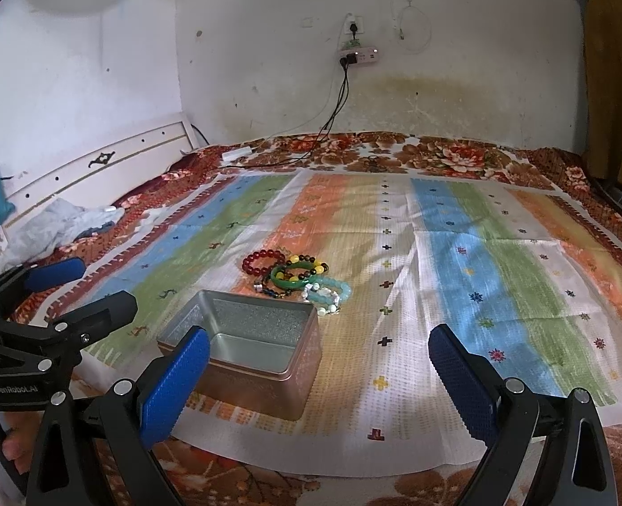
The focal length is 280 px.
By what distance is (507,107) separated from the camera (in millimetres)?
860

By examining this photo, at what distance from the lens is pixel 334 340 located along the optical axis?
0.308 metres

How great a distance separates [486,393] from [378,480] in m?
0.161

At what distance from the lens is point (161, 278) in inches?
17.37

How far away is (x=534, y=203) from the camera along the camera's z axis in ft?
2.055

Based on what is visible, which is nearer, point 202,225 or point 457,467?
point 457,467

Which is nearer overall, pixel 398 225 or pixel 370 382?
pixel 370 382

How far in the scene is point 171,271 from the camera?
0.460 m

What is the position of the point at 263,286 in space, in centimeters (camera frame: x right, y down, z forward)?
(-7.3, 5.0, 41.3)

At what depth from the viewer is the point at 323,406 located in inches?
8.99

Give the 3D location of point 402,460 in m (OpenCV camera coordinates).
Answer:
(0.069, 0.163, 0.161)

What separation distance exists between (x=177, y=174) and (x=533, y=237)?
1.277m

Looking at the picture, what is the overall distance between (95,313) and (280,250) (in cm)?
41.5

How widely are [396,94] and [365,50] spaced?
24.0cm

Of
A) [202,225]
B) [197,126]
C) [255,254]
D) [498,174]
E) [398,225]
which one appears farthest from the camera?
[197,126]

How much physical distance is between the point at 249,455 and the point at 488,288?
0.385 meters

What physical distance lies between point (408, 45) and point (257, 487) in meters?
1.361

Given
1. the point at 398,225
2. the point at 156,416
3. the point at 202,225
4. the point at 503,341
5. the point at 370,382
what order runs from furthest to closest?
the point at 202,225 → the point at 398,225 → the point at 503,341 → the point at 370,382 → the point at 156,416

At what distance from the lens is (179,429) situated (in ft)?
0.686

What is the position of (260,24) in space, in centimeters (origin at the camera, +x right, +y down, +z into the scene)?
(-26.0, -109.4, 96.2)

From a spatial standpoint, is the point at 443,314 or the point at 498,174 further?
the point at 498,174

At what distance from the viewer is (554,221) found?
52.4 centimetres

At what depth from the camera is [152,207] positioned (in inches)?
31.45
